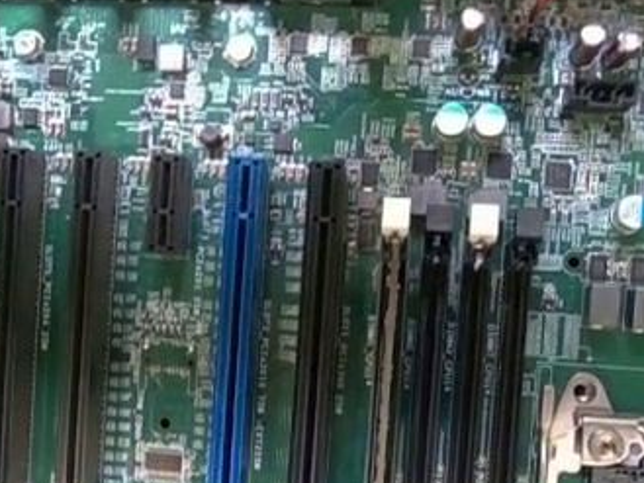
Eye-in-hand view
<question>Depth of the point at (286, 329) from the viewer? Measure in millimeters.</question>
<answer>200 mm</answer>
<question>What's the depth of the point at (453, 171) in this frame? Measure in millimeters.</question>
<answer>200 mm</answer>
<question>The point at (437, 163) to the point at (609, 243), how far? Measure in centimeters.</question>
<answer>4.8 cm</answer>
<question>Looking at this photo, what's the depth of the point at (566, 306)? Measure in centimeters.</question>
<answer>19.3 cm</answer>
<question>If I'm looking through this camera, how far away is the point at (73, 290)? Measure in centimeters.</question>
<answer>20.1 cm</answer>
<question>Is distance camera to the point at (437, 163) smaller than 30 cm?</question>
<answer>yes</answer>
